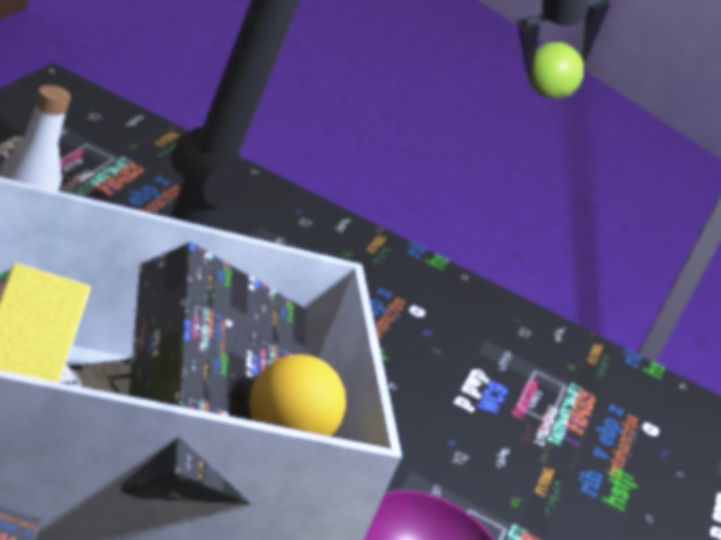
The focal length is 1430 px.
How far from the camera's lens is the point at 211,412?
4.029 ft

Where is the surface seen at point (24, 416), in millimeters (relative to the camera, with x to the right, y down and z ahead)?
(-264, 114, 1157)

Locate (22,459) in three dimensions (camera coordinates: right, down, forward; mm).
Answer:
(-270, 150, 1180)

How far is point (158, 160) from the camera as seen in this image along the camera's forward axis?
6.155 feet

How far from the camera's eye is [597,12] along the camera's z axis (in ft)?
5.964

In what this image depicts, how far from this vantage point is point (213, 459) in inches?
47.36

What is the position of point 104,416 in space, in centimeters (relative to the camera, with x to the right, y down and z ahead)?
(-20.3, 11.5, 116.6)

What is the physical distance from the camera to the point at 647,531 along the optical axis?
1.563 meters

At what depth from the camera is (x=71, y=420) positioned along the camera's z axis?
1.165 meters

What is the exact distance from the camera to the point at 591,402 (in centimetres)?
174.6

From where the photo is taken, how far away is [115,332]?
147.8cm

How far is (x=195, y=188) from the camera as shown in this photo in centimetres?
157.9
